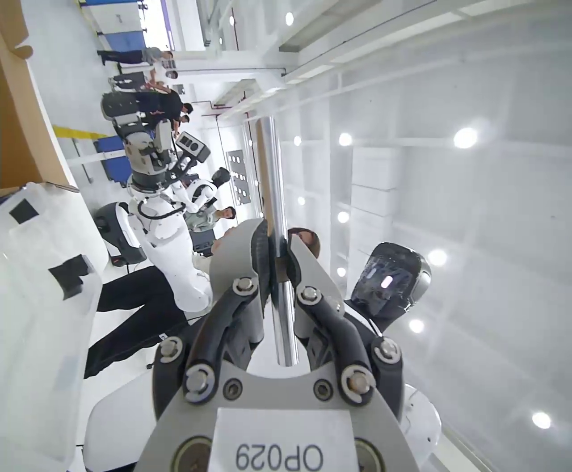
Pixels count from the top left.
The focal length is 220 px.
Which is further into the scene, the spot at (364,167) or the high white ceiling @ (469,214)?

The more distant is the spot at (364,167).

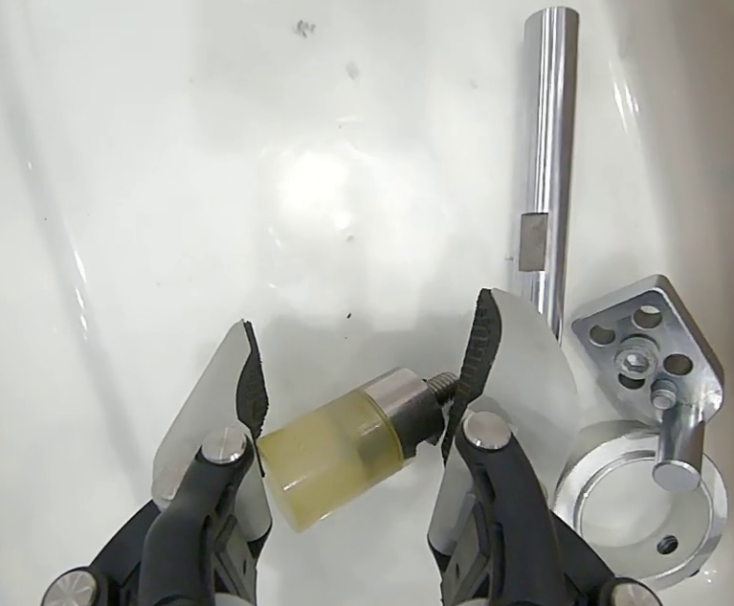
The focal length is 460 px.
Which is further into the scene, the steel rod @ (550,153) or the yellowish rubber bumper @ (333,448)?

The more distant is the steel rod.

